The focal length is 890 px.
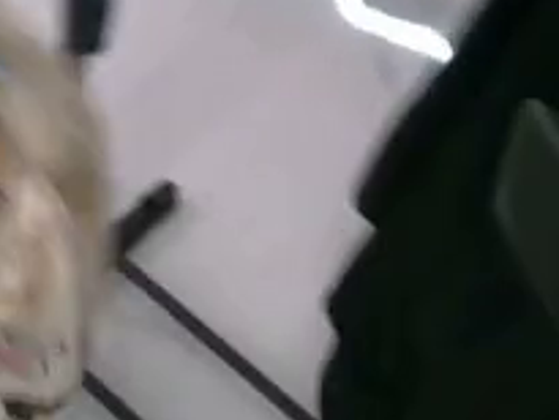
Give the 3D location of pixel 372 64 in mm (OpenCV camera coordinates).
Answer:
(141, -233, 1435)

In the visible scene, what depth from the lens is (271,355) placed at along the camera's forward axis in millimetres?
1141

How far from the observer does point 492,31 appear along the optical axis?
554 millimetres

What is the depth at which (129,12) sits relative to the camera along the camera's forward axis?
4.544ft

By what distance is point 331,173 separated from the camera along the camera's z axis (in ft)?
4.296

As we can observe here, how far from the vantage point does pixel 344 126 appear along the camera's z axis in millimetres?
1360

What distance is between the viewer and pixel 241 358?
1.125 meters

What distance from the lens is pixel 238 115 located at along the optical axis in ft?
4.348

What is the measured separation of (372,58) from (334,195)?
10.77 inches

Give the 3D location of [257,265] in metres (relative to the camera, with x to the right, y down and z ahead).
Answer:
(-0.033, 0.074, 1.204)

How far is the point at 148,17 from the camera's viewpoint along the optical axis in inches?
54.71

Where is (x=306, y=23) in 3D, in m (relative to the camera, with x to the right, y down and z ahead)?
(0.041, -0.305, 1.450)

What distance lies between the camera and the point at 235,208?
1242 millimetres

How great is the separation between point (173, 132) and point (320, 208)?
0.780ft
